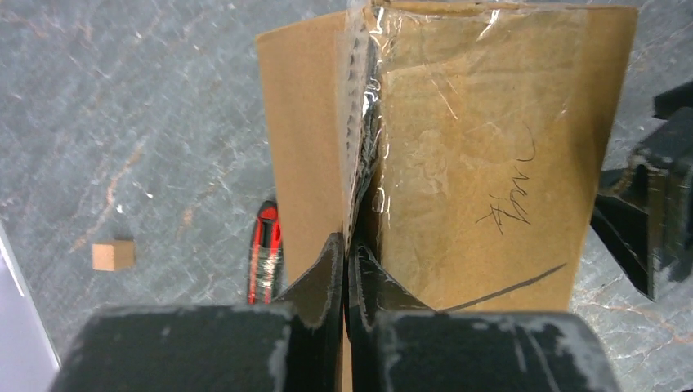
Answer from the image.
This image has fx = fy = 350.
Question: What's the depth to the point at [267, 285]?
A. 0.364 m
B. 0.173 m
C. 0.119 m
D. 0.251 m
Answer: A. 0.364 m

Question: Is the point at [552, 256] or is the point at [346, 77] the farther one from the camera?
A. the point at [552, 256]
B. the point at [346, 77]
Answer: A. the point at [552, 256]

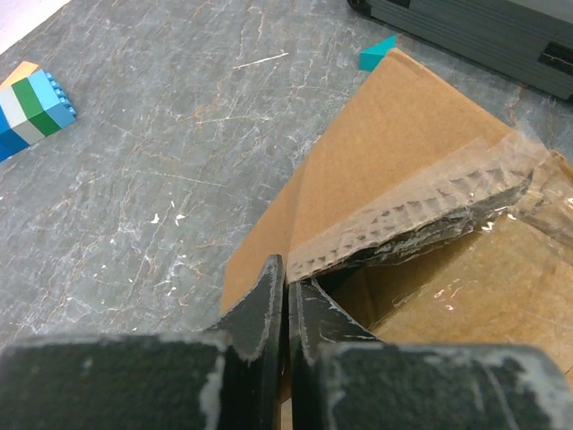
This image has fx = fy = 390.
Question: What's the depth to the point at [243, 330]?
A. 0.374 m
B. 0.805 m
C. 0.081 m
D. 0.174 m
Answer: C. 0.081 m

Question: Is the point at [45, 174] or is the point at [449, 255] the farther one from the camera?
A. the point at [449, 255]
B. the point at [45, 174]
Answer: B. the point at [45, 174]

